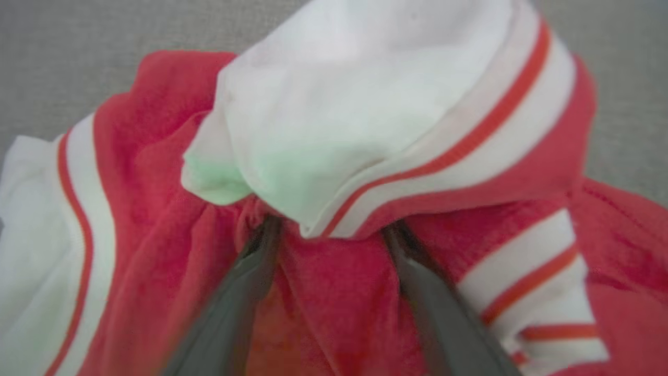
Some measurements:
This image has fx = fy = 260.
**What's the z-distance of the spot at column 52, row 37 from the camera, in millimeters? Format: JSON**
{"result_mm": 147}

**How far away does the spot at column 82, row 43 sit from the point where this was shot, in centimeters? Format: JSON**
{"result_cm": 14.4}

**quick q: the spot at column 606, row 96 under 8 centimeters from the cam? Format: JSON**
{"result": false}

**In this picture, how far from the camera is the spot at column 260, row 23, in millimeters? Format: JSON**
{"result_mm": 151}

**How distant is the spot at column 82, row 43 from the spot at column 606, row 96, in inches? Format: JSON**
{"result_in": 12.9}

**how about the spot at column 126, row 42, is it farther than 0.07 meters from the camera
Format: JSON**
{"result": true}

